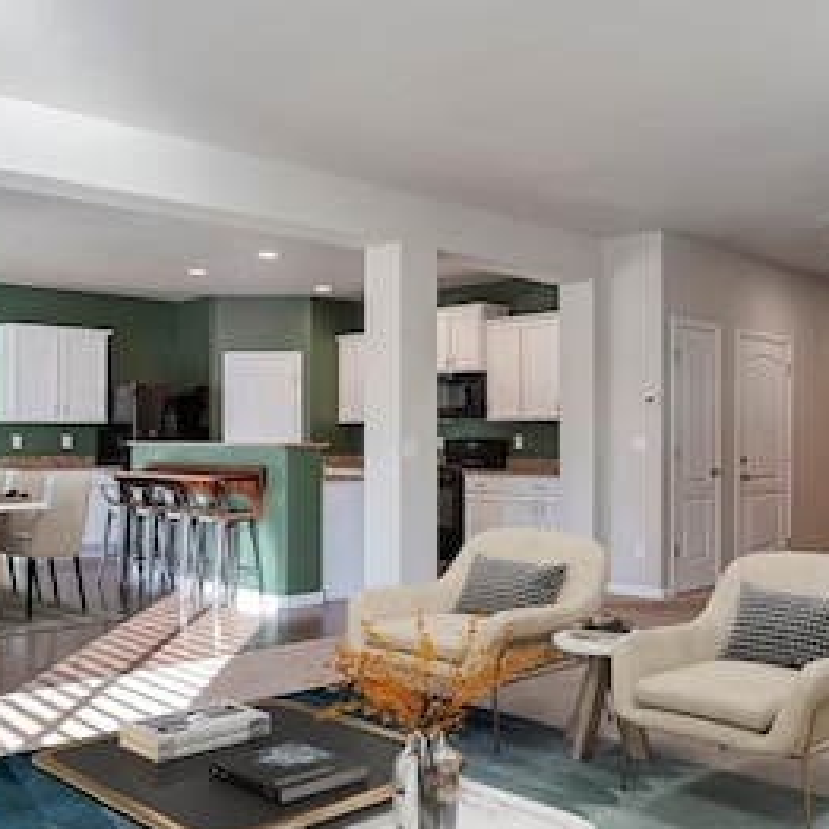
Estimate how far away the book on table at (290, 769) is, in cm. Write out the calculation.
Opposite edges: (227, 785), (367, 759)
Real size ~ 34.7 cm
Size in the image = sqrt((367 - 227)**2 + (785 - 759)**2) = 142 px
Focal length ~ 1000 px
Distance = focal length * real size / size in the image = 1000 * 34.7 / 142 = 244.4 cm
